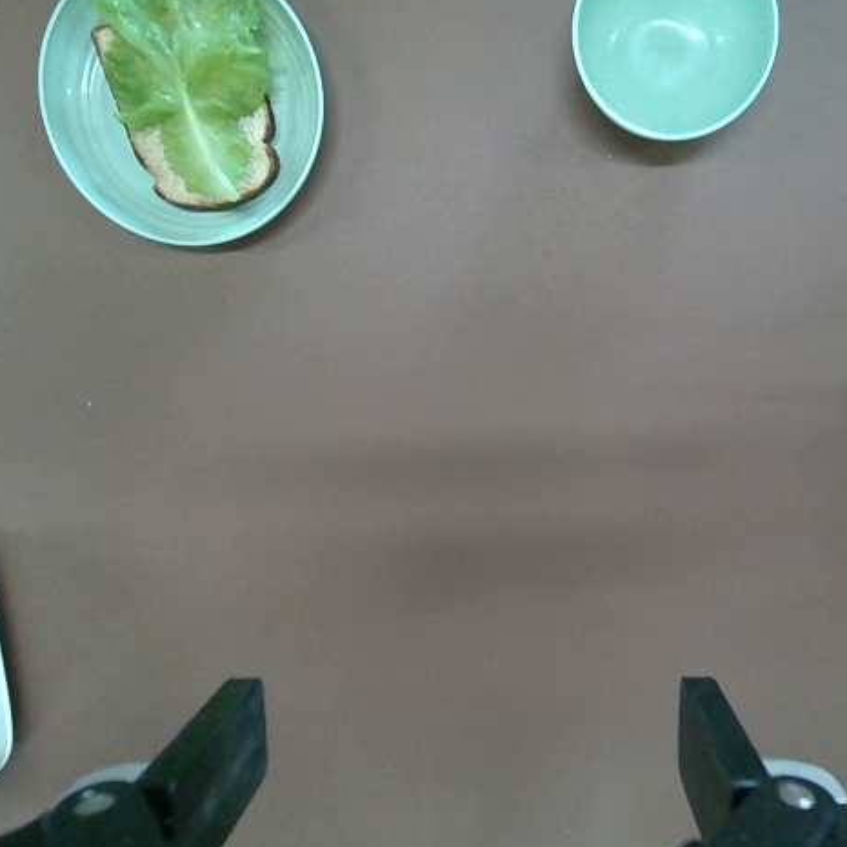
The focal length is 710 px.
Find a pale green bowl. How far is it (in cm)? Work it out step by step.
Position in the image: (677, 57)
Edges: (577, 62), (773, 62)
Size in pixels = 773 − 577 = 196 px
Real size ≈ 12.7 cm
Depth = focal length × real size ÷ size in pixels = 710 × 12.7 ÷ 196 = 46.0 cm
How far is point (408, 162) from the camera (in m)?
0.519
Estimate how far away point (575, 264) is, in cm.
53.1
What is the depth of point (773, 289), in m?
0.534
